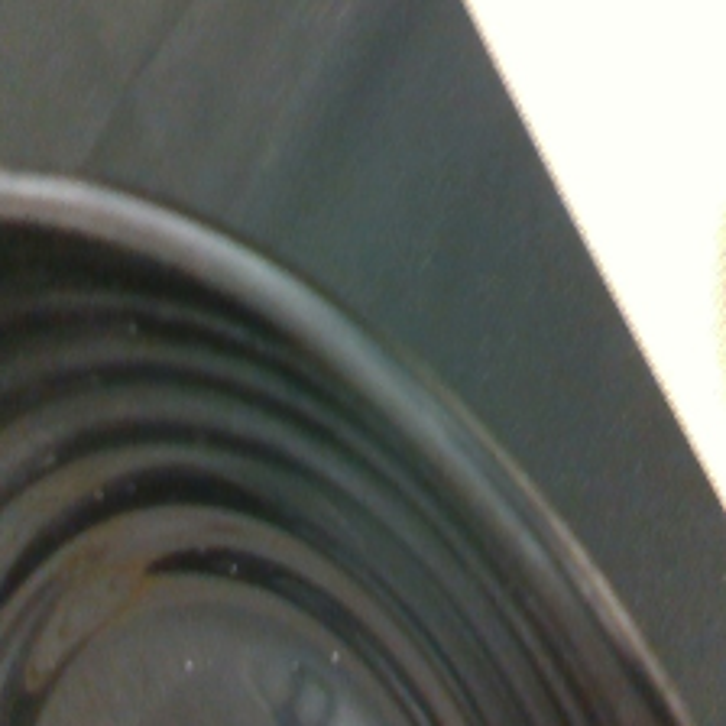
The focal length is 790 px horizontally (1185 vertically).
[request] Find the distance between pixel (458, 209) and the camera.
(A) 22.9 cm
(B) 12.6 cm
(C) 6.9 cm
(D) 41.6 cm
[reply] A
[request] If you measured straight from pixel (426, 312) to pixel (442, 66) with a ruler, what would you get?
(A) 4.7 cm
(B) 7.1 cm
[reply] A
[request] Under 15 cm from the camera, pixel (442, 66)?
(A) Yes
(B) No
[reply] B
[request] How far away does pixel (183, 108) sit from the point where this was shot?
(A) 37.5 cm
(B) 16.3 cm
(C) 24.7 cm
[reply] C
